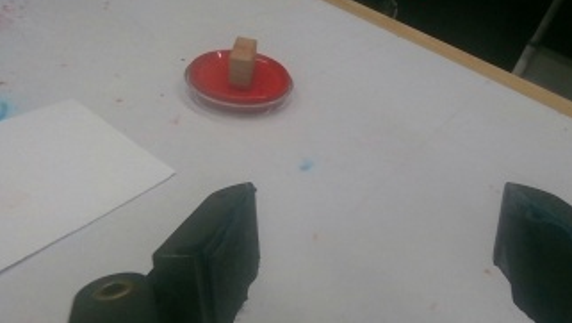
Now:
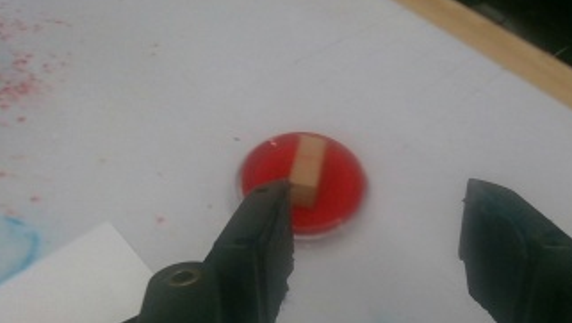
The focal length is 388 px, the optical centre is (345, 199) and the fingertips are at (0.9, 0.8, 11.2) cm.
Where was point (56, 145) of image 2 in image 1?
[19, 53]
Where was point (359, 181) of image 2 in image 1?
[286, 79]
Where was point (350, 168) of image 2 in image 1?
[278, 70]
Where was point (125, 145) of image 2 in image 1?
[84, 57]
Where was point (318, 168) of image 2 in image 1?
[252, 56]
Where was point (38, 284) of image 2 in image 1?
[9, 131]
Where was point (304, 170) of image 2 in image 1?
[240, 53]
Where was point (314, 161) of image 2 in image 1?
[248, 50]
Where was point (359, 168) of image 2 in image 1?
[285, 72]
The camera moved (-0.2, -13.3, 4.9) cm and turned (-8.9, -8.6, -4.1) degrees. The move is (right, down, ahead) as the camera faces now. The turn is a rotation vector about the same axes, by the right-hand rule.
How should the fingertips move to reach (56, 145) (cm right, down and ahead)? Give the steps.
In image 1: (19, 53)
Lens distortion: small
With the camera's turn undone = (19, 53) rotated by (8.9, 8.6, 4.1) degrees = (101, -21)
Parallax in y = -21 - 145 = -166 px
Pixels from centre = -21 - 199 = -220 px
Depth = (focal length * move down - pixels from centre * move ahead) / parallax = (388 * (-13.3) - (-220) * 4.9) / (-166) = (-5160.4 - (-1078)) / (-166) = -4082.4 / (-166) = 24.6 cm
Right of the camera: about -18.6 cm
Down from the camera: about -3.4 cm
Offset = (right, down, depth) - fingertips = (-18.6, -3.4, 24.6) - (0.9, 0.8, 11.2) = (-19.5, -4.2, 13.4) cm
Is that point where the fingertips would close? no
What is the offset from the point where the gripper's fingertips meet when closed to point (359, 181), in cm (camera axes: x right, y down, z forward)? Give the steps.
In image 1: (286, 79)
Lens distortion: small
With the camera's turn undone = (286, 79) rotated by (8.9, 8.6, 4.1) degrees = (354, 9)
Parallax in y = 9 - 181 = -172 px
Pixels from centre = 9 - 199 = -190 px
Depth = (focal length * move down - pixels from centre * move ahead) / parallax = (388 * (-13.3) - (-190) * 4.9) / (-172) = (-5160.4 - (-931)) / (-172) = -4229.4 / (-172) = 24.6 cm
Right of the camera = (x - centre x) * depth / focal length = (359 - 345) * 24.6 / 388 = 0.9 cm
Down from the camera = (y - centre y) * depth / focal length = (181 - 199) * 24.6 / 388 = -1.1 cm
Offset = (right, down, depth) - fingertips = (0.9, -1.1, 24.6) - (0.9, 0.8, 11.2) = (0.0, -1.9, 13.4) cm
Is that point where the fingertips would close? no
